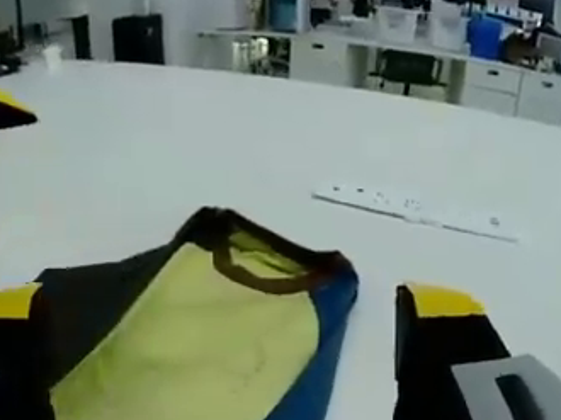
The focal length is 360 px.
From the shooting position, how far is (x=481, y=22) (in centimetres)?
183.8

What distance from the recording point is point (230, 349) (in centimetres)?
26.2

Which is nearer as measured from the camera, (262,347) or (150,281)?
(262,347)

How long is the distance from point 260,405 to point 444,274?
23.8 centimetres

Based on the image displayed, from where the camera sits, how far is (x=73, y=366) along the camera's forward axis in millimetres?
200

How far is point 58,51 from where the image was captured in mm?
1230

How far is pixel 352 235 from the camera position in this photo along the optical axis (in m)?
0.42

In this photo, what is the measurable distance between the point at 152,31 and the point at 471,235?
8.731 feet

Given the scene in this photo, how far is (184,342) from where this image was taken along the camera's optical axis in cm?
26.4

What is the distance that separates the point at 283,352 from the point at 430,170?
420 mm

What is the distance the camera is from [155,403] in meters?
0.20

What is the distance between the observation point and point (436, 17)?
1922 millimetres

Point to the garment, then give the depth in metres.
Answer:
(177, 354), 0.253 metres

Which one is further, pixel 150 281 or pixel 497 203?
pixel 497 203

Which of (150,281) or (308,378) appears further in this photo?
(150,281)

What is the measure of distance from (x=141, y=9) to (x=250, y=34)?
1.01 metres

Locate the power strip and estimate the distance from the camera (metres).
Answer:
[417, 210], 0.462 metres

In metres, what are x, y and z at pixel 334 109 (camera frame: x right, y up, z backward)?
(0.128, 0.227, -0.806)

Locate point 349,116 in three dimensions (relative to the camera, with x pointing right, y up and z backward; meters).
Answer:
(0.155, 0.200, -0.765)
